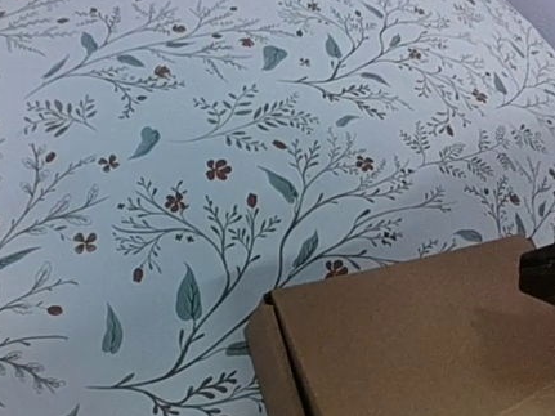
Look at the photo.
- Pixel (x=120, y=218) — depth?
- Somewhere near 24.1 centimeters.
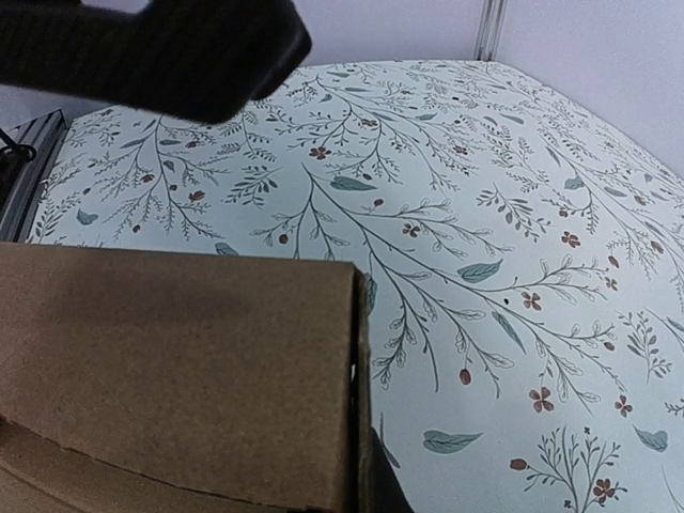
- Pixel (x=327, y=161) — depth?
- Somewhere near 28.1 centimeters.
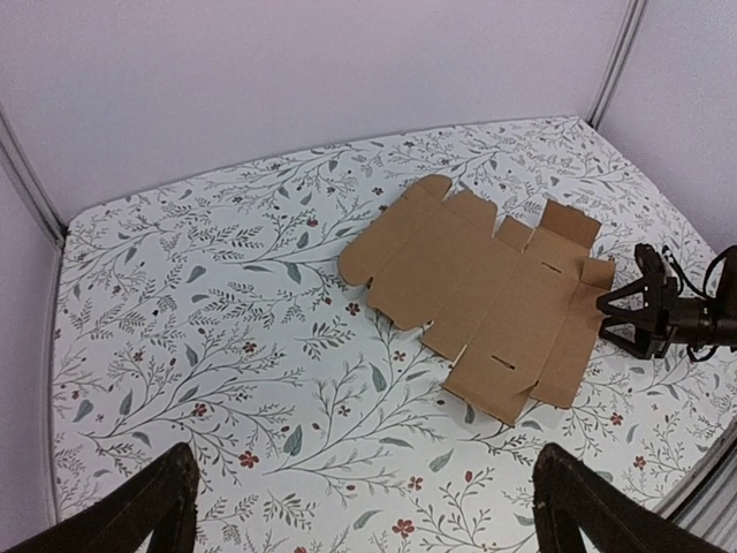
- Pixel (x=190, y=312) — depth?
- Somewhere near 44.3 centimeters.
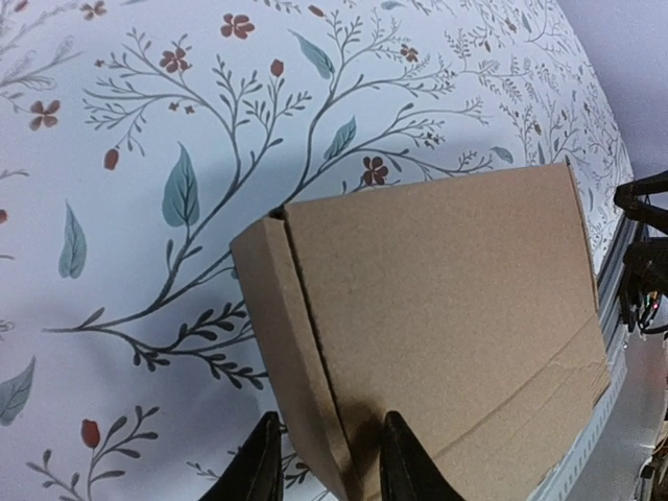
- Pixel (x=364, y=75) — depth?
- Somewhere near 17.1 centimeters.
